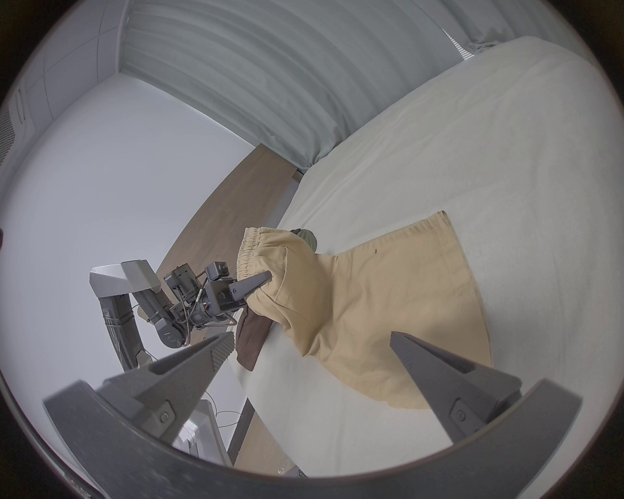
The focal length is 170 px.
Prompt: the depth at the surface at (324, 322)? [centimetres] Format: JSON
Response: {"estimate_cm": 29.9}

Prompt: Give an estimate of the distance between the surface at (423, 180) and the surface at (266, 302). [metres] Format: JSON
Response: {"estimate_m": 0.378}

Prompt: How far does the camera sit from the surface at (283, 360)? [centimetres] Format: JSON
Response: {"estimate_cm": 34.9}

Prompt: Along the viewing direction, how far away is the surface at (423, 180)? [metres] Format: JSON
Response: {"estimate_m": 0.295}

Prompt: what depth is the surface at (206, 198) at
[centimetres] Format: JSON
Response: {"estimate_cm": 96.3}

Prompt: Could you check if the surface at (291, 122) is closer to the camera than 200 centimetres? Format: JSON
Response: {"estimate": true}

